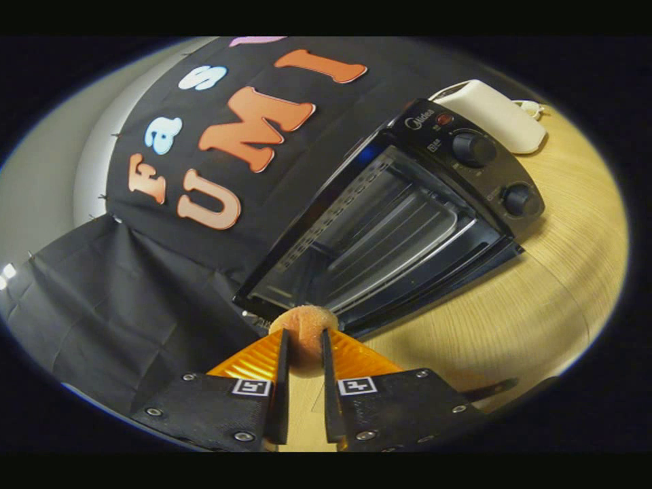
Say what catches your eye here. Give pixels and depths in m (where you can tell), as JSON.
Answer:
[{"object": "toaster oven", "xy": [401, 223]}, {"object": "door", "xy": [443, 286], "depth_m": 0.206}, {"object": "worktop", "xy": [545, 299]}, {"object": "food", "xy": [305, 325]}]

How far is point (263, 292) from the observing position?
269 millimetres

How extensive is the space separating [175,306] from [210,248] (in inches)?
13.92

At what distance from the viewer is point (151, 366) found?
1.513 feet

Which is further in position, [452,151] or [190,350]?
[190,350]

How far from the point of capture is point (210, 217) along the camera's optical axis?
83.5 centimetres

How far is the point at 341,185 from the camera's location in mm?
171

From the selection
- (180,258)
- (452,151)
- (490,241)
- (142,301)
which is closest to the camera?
(452,151)

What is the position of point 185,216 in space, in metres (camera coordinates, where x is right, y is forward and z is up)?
(-0.609, 0.824, 0.146)

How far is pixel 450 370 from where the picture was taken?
149mm

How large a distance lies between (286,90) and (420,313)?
0.770 meters

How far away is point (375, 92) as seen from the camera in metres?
0.539

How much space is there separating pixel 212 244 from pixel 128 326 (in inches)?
22.40

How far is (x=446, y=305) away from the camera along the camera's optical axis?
21.5cm

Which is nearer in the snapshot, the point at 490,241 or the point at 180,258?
the point at 490,241

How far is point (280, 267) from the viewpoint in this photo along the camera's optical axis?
22.9 centimetres

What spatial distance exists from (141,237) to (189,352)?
2.362 feet

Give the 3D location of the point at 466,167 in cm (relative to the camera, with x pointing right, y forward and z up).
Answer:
(11.1, 13.9, 7.0)
